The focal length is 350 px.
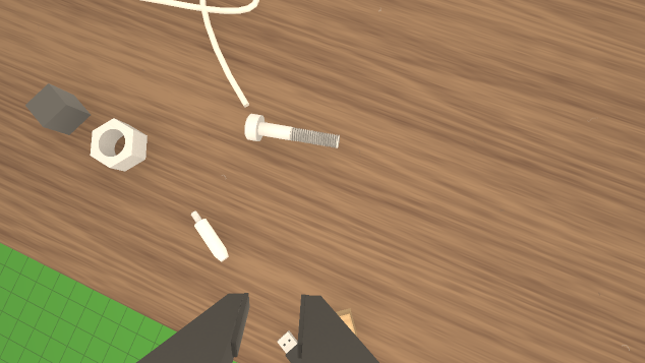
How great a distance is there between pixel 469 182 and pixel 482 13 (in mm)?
151

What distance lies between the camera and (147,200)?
31.4 cm

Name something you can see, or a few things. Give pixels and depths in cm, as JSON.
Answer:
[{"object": "block", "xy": [57, 110], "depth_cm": 30.2}, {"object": "nut", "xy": [109, 140], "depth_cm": 31.5}, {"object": "bolt", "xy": [264, 129], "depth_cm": 29.3}, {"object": "plug", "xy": [210, 237], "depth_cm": 29.3}]

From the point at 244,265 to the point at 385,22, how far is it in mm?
249

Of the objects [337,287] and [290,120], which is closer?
[337,287]

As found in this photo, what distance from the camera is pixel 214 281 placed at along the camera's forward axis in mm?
299

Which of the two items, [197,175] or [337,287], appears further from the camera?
[197,175]

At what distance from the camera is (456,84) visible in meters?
0.299

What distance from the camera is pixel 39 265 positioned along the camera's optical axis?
96.3cm

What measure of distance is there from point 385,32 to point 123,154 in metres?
0.254

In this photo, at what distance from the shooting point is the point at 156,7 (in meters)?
0.338

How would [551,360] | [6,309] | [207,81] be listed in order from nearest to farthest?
1. [551,360]
2. [207,81]
3. [6,309]

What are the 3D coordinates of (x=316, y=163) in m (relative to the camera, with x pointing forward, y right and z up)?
(0.303, -0.005, 0.016)

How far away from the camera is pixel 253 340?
0.289 m

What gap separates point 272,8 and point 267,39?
0.031 metres

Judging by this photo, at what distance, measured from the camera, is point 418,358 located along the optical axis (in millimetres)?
275

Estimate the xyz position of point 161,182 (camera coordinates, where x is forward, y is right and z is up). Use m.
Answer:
(0.315, -0.147, -0.001)

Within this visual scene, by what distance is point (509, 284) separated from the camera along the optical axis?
276mm
